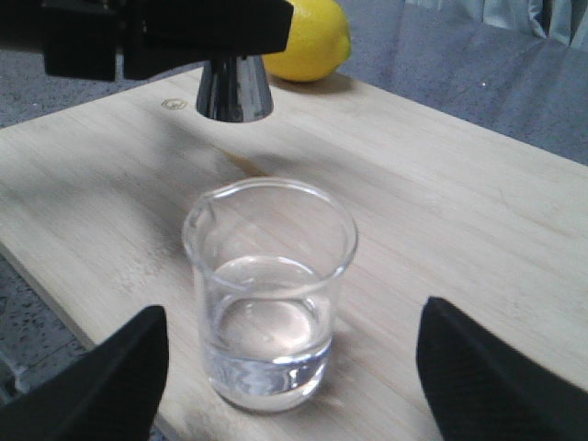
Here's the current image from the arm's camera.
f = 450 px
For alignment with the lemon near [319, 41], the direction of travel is right.
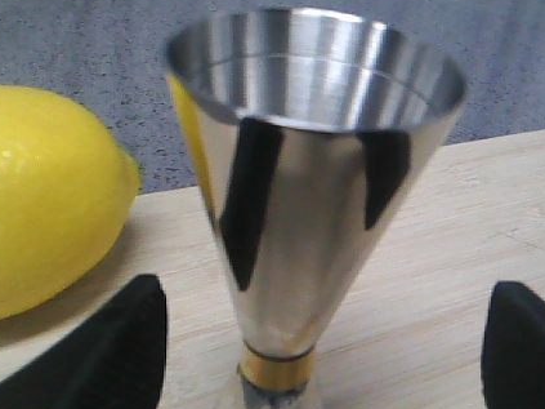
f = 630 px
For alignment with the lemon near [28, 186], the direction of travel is left.
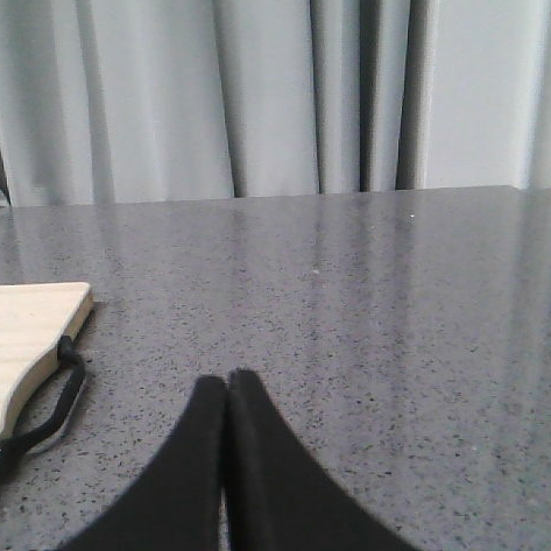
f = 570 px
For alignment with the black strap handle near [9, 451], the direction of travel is left.
